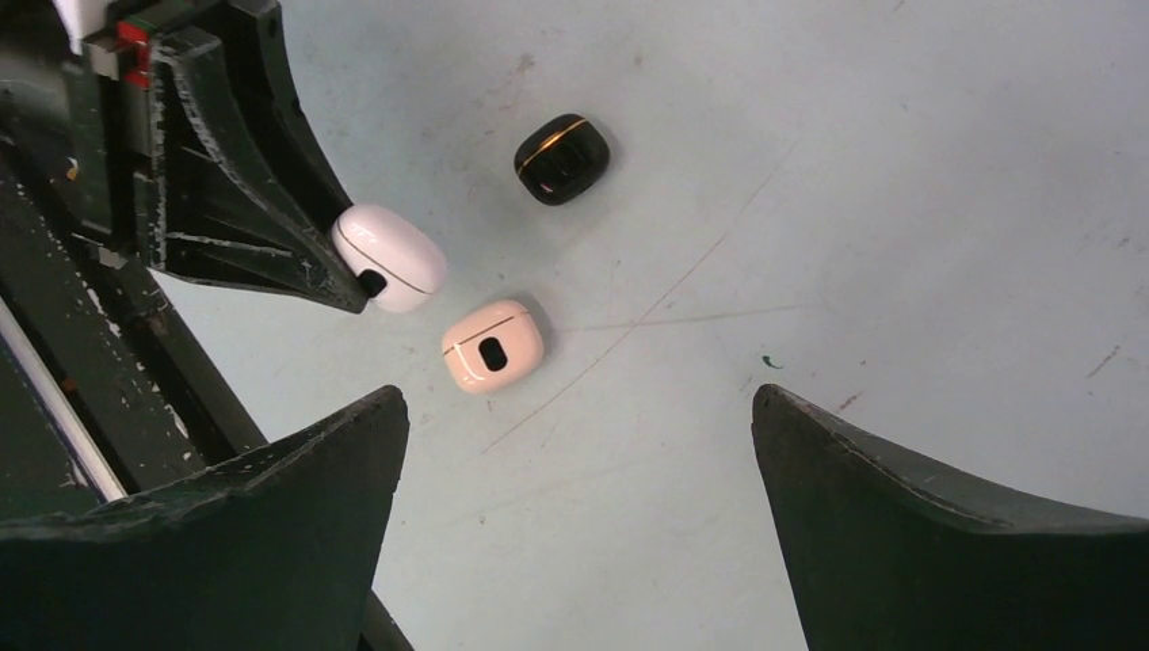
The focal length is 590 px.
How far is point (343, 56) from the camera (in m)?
0.380
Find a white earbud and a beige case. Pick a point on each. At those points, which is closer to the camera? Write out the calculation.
White earbud: pixel (393, 257), depth ≈ 25.3 cm
Beige case: pixel (500, 322), depth ≈ 31.8 cm
Compare the depths: 25.3 < 31.8
Answer: white earbud
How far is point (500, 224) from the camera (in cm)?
35.2
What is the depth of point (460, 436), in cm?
33.2
